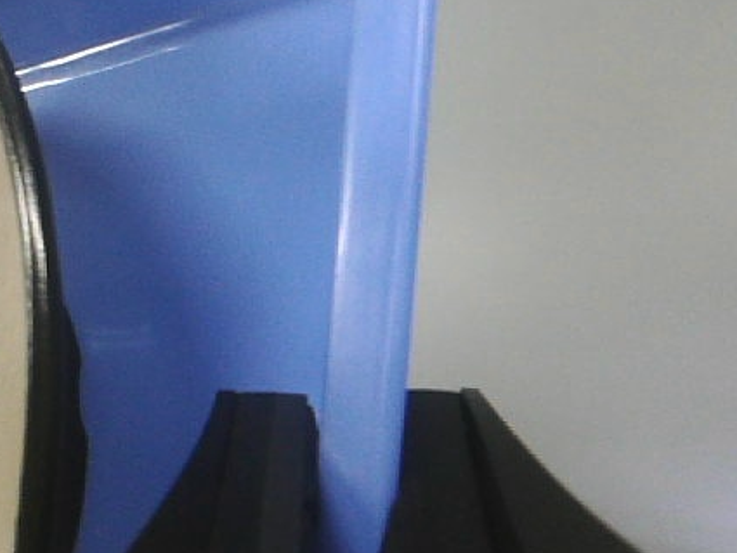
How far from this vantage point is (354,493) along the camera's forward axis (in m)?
0.100

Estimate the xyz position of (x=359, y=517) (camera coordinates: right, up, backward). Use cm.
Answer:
(-0.1, -2.7, -9.9)

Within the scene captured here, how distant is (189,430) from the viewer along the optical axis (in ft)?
0.573

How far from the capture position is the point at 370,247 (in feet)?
0.378

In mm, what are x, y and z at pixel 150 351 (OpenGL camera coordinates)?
(-48, -16, -189)

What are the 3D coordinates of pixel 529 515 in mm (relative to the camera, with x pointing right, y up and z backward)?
(15, -23, -83)

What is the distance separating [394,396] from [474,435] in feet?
0.035

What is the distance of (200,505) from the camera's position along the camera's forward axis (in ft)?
0.290

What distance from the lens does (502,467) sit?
0.303 ft

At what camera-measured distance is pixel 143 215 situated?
188 mm

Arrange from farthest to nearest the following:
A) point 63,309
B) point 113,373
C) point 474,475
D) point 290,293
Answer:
point 113,373 → point 290,293 → point 63,309 → point 474,475

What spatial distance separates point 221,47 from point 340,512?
10.2cm

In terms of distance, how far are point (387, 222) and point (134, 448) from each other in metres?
0.105

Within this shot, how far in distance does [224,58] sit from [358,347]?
0.266 ft

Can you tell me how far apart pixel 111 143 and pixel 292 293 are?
0.060m

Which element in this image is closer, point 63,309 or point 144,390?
point 63,309

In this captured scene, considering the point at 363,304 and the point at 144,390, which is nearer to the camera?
the point at 363,304

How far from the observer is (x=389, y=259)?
115 mm

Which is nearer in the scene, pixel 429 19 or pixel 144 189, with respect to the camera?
pixel 429 19

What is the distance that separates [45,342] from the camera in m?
0.119

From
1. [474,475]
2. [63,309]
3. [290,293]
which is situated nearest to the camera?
[474,475]

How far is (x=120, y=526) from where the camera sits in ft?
0.636
